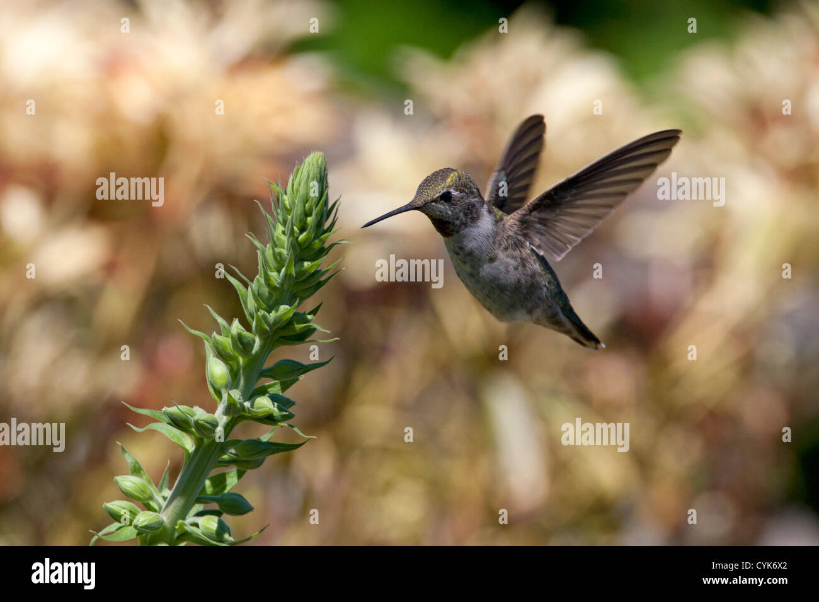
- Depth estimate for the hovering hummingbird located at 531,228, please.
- About 0.368 meters
